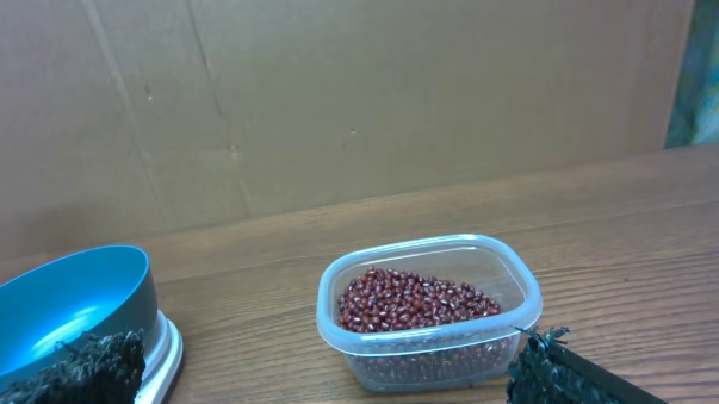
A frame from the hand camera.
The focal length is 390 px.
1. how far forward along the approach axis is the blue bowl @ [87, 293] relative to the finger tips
9.8 inches
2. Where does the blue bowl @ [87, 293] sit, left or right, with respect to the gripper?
left
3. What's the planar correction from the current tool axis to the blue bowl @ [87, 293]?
10.0 inches left; 6.6 inches down
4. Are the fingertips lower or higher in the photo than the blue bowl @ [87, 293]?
lower
